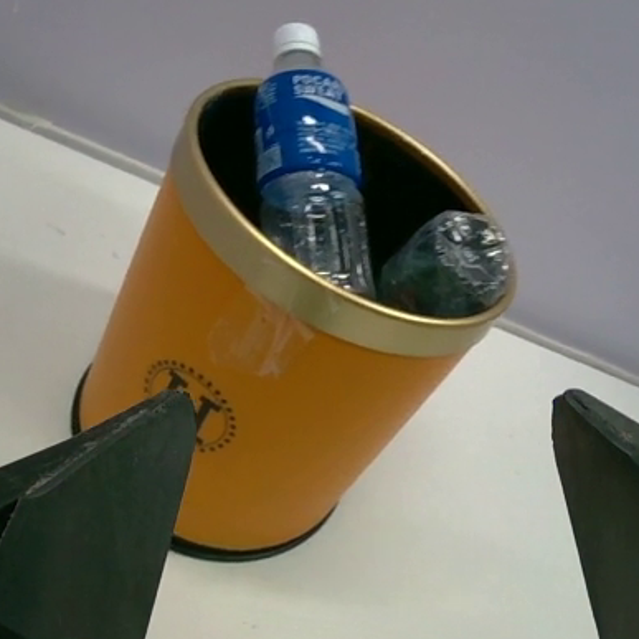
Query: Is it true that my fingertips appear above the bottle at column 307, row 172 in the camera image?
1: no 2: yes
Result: 1
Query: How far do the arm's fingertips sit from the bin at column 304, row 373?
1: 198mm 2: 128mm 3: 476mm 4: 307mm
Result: 1
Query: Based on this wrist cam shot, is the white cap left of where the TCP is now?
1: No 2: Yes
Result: 2
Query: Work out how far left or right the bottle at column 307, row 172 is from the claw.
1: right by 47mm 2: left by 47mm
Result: 2
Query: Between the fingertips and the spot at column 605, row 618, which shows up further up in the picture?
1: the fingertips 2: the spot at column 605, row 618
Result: 1
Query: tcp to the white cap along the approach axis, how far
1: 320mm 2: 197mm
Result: 1
